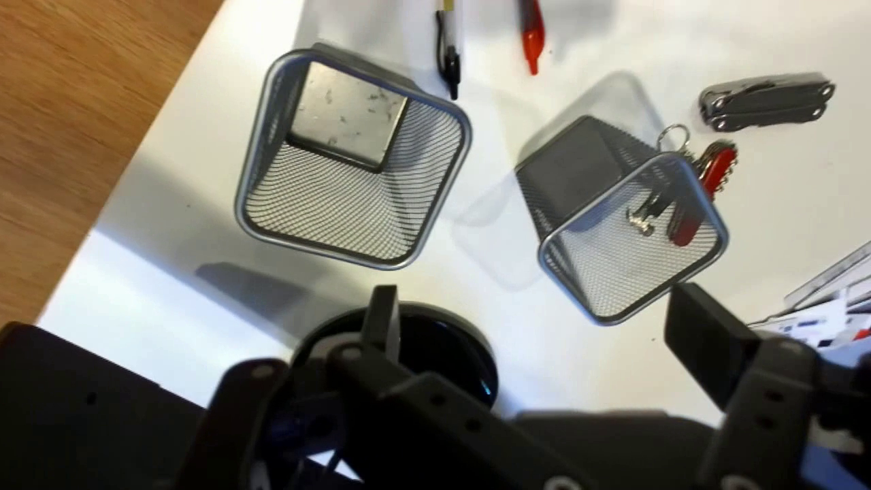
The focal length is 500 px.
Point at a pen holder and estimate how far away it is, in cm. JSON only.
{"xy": [358, 147], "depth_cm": 34.9}
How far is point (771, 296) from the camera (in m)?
0.51
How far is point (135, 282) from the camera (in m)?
0.38
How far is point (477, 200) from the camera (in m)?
0.39
